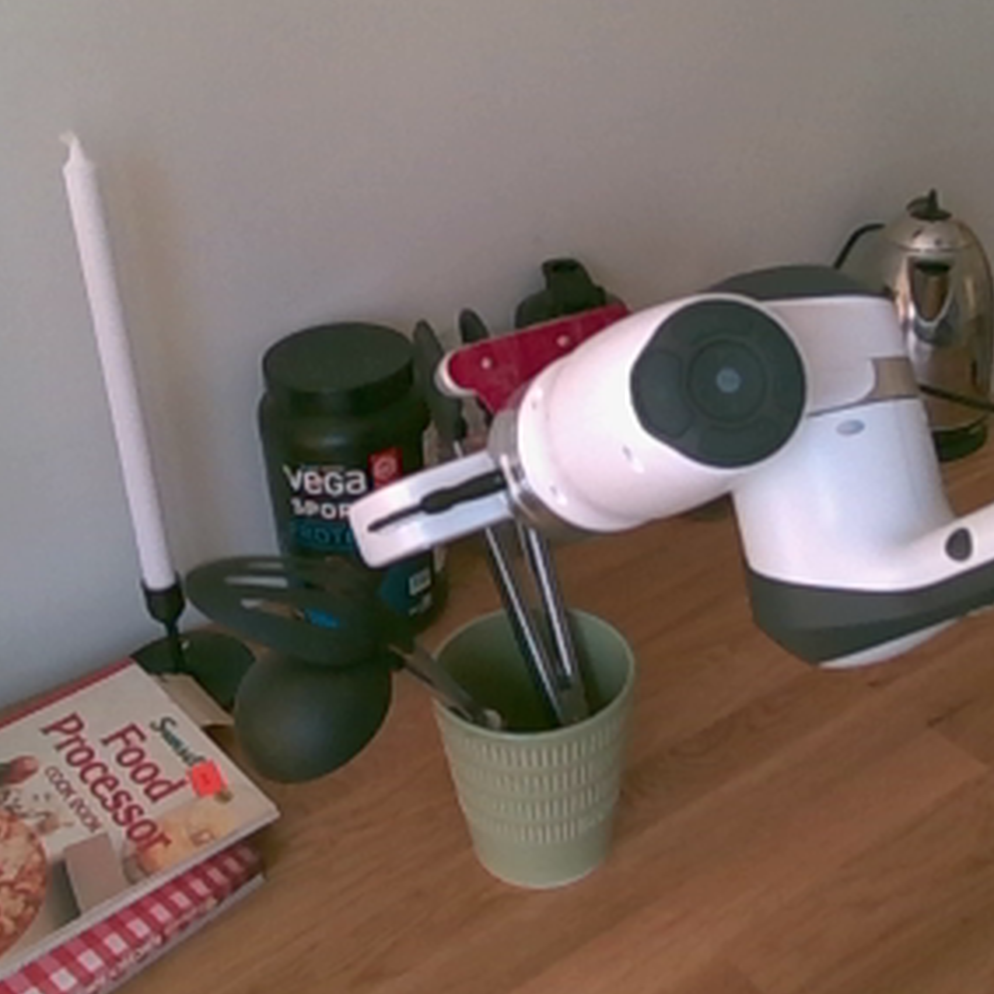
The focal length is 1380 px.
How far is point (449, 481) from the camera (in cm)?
68.8
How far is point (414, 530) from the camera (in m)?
0.681
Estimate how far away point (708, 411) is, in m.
0.549
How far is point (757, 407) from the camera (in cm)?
55.4
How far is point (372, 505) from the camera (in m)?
0.699
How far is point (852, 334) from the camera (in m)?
0.612
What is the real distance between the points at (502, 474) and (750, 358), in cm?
16.6
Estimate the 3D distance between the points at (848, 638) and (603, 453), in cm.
14.2
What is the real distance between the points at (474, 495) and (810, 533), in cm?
16.7
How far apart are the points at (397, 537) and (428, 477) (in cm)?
3.4
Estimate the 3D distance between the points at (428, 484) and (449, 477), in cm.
1.1
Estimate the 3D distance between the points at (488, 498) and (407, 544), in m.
0.046
